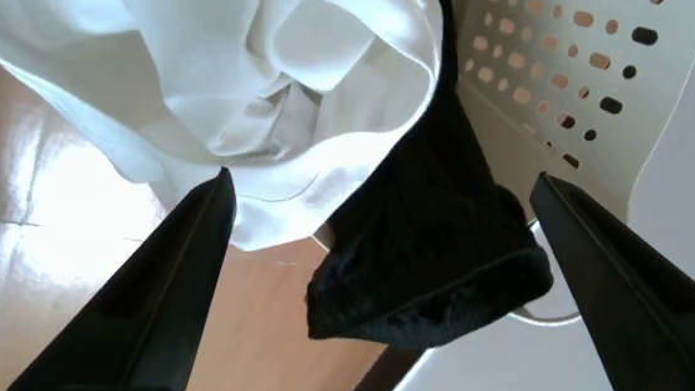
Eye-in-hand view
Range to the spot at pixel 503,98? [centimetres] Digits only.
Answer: 52.9
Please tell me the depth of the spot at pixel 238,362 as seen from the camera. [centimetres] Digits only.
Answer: 85.7
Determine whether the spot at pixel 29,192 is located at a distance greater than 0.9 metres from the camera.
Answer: No.
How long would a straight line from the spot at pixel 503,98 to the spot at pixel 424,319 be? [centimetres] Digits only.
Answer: 31.4
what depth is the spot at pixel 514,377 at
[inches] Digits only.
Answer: 32.8
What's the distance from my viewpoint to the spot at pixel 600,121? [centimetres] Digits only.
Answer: 43.6
